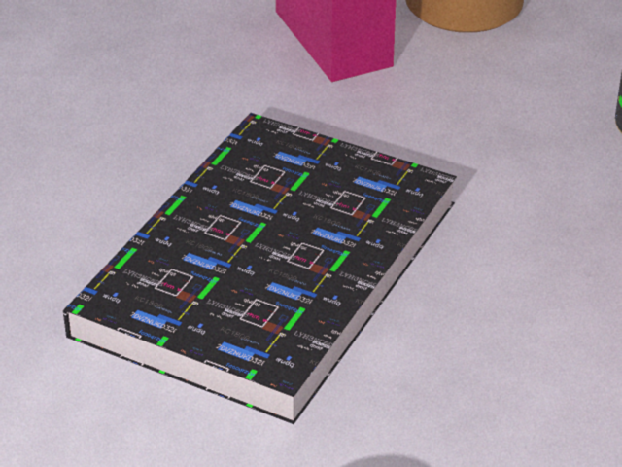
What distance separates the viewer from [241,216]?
1010 mm

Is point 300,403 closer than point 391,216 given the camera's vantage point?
Yes

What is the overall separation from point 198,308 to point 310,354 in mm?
75

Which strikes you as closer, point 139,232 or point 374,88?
point 139,232

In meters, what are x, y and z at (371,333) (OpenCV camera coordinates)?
(0.036, 0.059, 0.962)

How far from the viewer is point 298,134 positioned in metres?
1.075

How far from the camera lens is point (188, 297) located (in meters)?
0.952

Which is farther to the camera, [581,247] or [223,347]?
[581,247]

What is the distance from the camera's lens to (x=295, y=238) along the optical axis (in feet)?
3.258

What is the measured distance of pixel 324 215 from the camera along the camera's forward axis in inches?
39.78

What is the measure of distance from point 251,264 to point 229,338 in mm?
65

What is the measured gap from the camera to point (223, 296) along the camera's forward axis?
95.3cm

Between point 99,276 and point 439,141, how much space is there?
0.884ft

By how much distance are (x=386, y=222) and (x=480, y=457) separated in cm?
18.1

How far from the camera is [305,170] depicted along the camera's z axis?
1.045 m

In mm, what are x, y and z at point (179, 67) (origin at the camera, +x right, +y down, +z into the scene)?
(-95, -119, 1176)

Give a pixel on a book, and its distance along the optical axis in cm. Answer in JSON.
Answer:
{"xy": [263, 265], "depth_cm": 97.4}

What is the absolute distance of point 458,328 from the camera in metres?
0.965
